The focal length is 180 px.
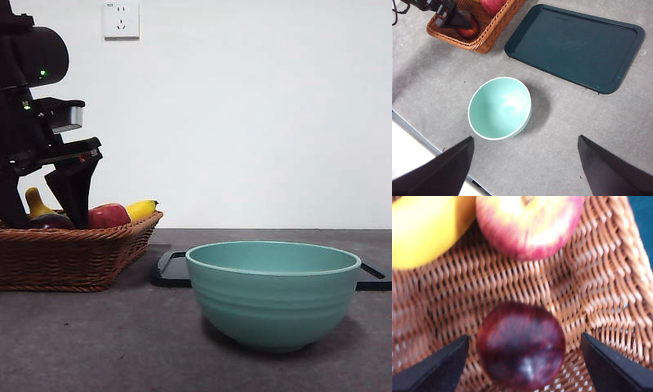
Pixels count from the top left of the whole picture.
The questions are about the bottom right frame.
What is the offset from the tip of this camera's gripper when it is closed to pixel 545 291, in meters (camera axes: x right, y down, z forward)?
(0.017, -0.033, 0.048)

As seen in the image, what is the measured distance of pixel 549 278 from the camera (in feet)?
0.564

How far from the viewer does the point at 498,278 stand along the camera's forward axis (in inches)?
6.56

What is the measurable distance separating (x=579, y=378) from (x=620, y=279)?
0.083 m

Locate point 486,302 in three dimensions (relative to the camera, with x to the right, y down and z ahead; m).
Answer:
(-0.035, 0.007, 0.166)

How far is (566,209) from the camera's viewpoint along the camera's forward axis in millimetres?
105

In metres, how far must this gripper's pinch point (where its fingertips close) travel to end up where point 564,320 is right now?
0.062

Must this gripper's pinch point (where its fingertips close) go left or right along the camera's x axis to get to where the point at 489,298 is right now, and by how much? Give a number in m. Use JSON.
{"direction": "left", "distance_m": 0.033}

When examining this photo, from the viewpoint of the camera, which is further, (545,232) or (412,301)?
(412,301)

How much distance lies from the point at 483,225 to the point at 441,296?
0.079 meters

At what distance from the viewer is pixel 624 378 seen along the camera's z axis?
0.251 feet

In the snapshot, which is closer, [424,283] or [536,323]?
[536,323]

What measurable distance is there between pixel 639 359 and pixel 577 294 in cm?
7.0

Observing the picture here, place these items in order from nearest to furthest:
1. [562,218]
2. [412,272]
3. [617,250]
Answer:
[562,218] → [617,250] → [412,272]

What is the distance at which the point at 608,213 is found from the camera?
128 mm

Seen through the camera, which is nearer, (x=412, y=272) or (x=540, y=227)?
(x=540, y=227)

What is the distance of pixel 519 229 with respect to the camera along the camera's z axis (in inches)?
4.19

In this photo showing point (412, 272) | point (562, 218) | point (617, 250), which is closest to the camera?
point (562, 218)

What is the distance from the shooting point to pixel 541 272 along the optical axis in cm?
17.1

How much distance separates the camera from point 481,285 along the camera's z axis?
165mm

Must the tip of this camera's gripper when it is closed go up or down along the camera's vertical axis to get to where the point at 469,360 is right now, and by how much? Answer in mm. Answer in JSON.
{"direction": "down", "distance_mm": 29}

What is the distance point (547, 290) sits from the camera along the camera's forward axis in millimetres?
172

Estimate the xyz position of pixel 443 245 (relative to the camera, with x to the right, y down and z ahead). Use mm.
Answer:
(-56, -33, 127)

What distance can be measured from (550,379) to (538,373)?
0.037ft

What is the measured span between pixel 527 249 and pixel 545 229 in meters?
0.015

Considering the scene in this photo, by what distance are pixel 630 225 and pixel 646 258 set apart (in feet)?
0.081

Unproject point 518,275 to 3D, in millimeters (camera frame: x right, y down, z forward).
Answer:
(-7, -17, 169)
